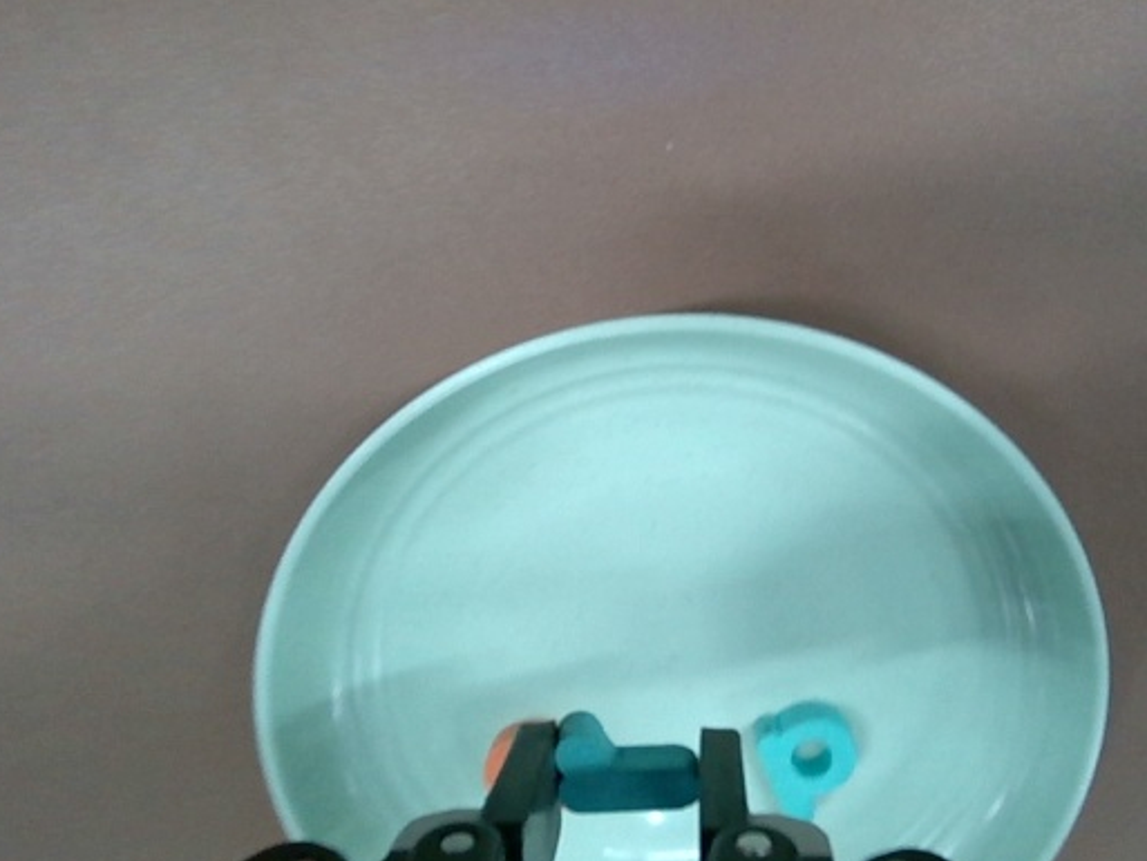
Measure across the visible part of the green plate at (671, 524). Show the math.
True size ≈ 18.3 cm
Edges: (276, 577), (1100, 619)
Size in the image = √((1100 − 276)² + (619 − 577)²) = 825 px
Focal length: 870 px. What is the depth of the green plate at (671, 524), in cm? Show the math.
Distance from the camera = focal length × true size ÷ size in the image = 870 × 18.3 ÷ 825 = 19.3 cm
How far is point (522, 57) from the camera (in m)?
0.183
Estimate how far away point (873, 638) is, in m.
0.220
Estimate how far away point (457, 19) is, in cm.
18.1
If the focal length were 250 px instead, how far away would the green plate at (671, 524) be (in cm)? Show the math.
Distance from the camera = focal length × true size ÷ size in the image = 250 × 18.3 ÷ 825 = 5.5 cm
